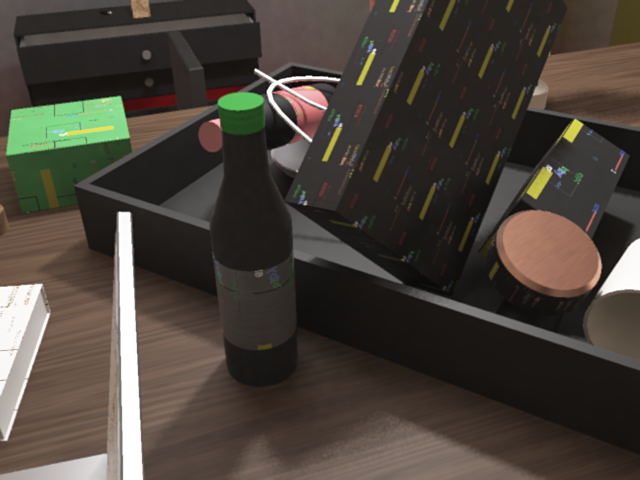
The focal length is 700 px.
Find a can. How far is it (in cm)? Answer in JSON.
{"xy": [542, 262], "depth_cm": 53.9}
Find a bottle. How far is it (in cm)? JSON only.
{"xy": [253, 252], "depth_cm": 48.8}
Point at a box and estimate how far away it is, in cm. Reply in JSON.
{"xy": [63, 149], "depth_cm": 76.6}
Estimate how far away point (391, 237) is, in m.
0.555
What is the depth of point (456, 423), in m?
0.526
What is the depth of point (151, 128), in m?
0.977
